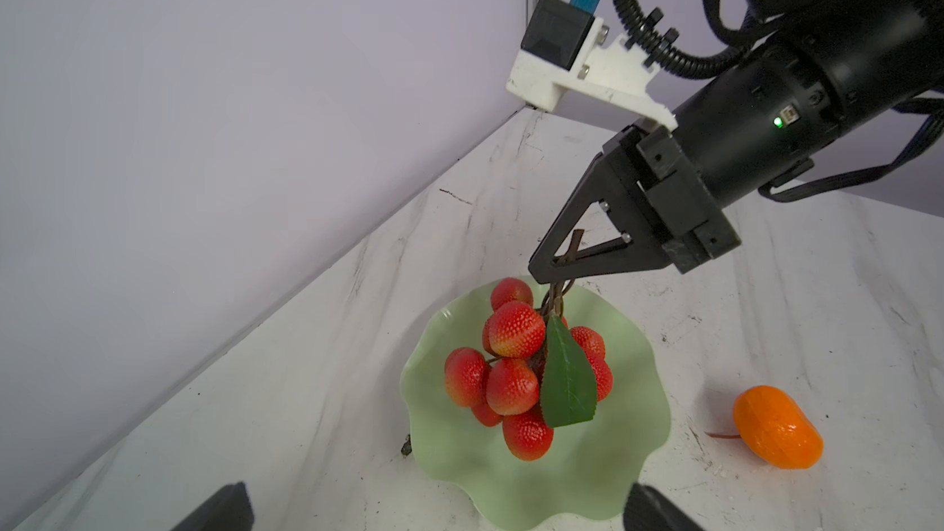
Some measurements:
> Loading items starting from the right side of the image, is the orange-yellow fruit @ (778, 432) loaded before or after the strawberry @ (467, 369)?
before
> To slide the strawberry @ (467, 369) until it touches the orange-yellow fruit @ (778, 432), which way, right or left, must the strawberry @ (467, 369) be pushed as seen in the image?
right
